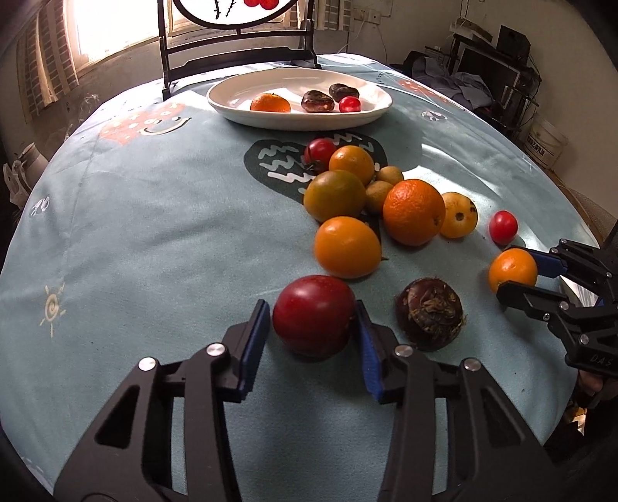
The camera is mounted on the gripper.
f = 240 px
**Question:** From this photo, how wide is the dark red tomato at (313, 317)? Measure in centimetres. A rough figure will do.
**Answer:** 3cm

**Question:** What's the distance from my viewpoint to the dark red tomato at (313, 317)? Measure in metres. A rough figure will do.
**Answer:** 0.09m

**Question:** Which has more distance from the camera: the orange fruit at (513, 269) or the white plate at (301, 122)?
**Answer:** the white plate

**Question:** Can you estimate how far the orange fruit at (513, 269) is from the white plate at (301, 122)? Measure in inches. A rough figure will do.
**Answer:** 9in

